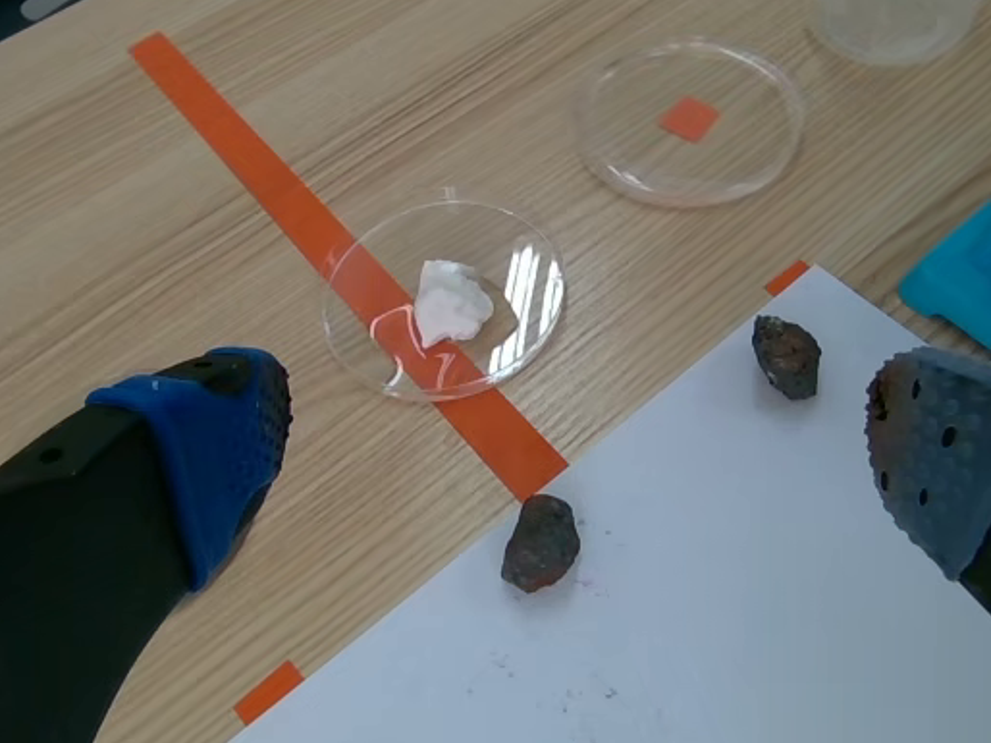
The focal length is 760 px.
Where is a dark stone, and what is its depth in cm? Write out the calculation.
Pixel: (546, 543)
Edges: (526, 591), (561, 500)
Size in the image = sqrt((561 - 526)^2 + (591 - 500)^2) = 97 px
True size: about 2.8 cm
Depth = focal length * true size / size in the image = 760 * 2.8 / 97 = 21.9 cm
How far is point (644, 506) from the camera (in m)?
0.233
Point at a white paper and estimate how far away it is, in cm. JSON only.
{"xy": [750, 659], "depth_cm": 20.7}
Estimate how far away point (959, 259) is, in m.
0.248
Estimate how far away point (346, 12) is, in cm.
37.8
